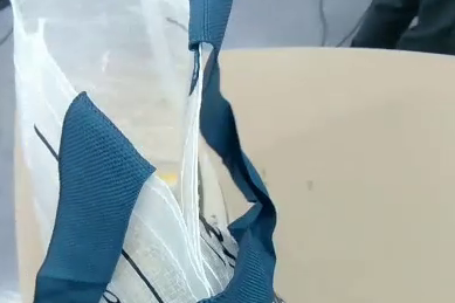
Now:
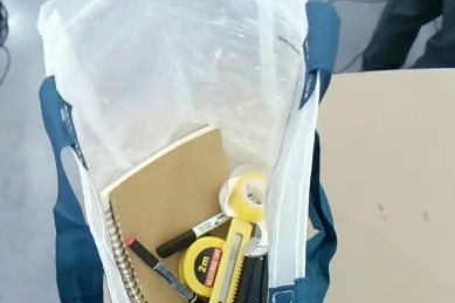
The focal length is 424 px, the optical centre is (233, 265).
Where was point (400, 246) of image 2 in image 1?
[285, 214]
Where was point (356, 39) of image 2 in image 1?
[346, 23]
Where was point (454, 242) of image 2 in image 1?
[344, 218]
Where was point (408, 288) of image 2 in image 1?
[288, 254]
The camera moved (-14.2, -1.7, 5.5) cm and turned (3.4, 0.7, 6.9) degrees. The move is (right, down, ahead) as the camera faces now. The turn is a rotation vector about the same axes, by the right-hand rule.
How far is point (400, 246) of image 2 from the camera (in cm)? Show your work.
Same point in image 1: (285, 214)
Lens distortion: too large to triangulate
Depth by eye ≈ 46.4 cm
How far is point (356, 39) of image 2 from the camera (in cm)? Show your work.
Same point in image 1: (346, 23)
Lens distortion: too large to triangulate
Depth by eye ≈ 136.4 cm
